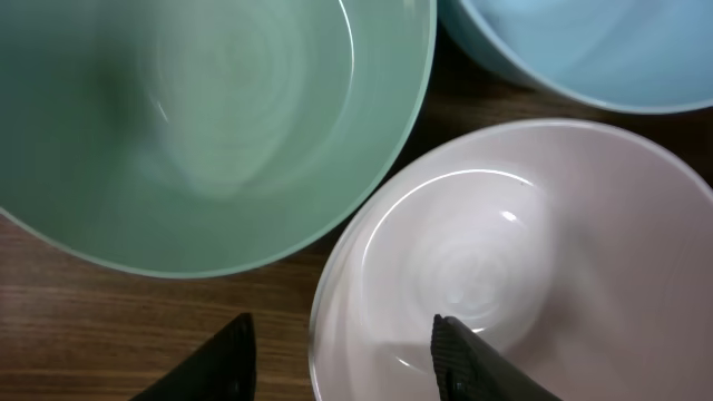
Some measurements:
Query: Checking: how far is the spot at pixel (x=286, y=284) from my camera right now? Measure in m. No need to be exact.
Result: 0.14
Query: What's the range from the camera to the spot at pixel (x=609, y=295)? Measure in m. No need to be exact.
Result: 0.12
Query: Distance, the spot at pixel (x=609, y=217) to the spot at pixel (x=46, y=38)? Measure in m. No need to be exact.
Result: 0.18
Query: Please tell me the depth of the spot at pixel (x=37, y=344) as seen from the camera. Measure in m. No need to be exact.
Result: 0.14
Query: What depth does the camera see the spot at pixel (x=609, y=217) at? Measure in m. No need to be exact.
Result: 0.11
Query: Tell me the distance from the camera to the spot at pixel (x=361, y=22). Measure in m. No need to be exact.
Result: 0.12
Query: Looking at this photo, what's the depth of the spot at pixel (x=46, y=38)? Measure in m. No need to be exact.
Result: 0.10
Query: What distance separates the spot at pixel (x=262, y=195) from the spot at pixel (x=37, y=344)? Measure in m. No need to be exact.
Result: 0.11
